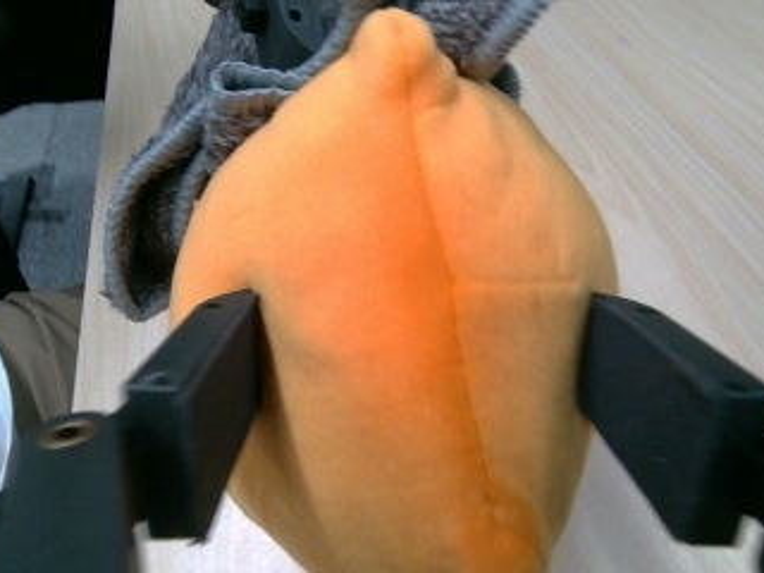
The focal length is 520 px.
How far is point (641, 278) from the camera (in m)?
0.226
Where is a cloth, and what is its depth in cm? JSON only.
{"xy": [161, 228], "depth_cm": 14.6}
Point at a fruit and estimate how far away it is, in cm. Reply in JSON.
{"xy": [402, 297], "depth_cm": 8.1}
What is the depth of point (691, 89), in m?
0.309
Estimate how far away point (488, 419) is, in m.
0.083
